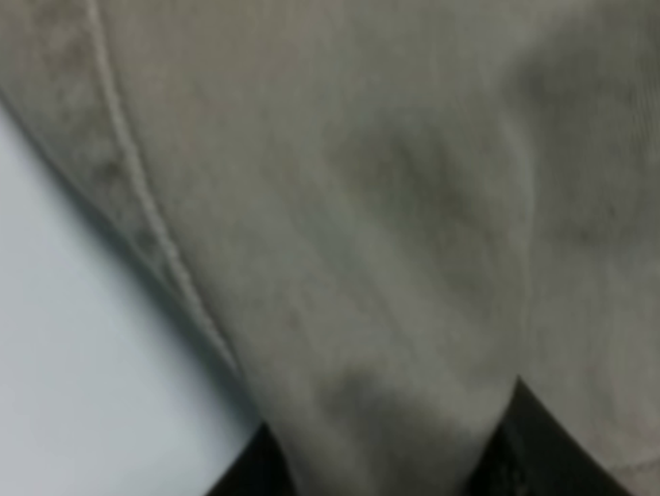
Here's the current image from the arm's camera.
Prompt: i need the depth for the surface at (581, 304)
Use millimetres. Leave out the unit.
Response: 136

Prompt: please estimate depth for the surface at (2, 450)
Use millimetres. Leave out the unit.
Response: 121

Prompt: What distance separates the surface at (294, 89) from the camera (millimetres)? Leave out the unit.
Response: 124

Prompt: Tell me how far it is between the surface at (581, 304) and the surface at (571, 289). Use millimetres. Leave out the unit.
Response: 3

